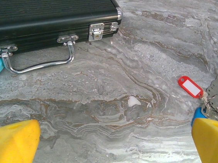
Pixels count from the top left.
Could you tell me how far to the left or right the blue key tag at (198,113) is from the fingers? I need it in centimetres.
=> Right 14.4 cm
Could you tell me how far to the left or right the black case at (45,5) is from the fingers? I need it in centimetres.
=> Left 11.0 cm
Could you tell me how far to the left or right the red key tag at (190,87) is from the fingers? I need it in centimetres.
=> Right 14.1 cm
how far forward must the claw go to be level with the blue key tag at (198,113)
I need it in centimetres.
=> 13.5 cm
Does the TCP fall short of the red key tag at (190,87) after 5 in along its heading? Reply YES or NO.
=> YES
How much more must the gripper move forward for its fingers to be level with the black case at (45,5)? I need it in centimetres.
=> 18.8 cm
